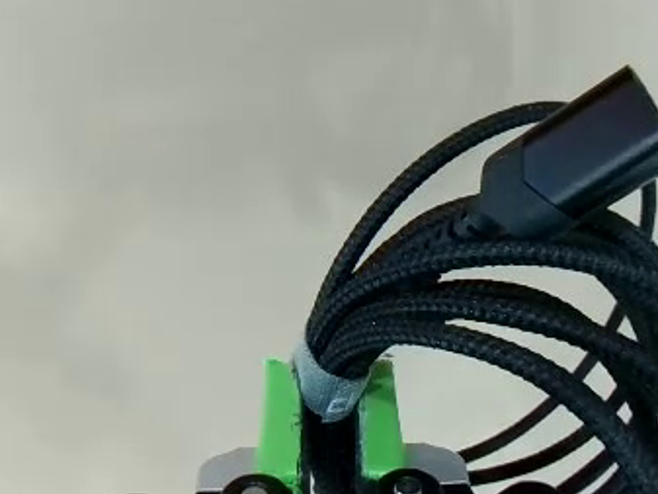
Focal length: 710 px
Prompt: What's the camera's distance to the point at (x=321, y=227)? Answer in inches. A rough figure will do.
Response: 12

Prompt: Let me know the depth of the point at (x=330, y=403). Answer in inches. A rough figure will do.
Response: 5

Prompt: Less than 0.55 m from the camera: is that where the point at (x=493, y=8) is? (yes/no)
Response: Yes

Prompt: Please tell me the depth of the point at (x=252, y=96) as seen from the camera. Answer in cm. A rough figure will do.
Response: 28

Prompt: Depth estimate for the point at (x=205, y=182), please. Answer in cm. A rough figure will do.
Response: 29

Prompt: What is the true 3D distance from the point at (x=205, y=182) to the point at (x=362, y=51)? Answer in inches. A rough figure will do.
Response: 3

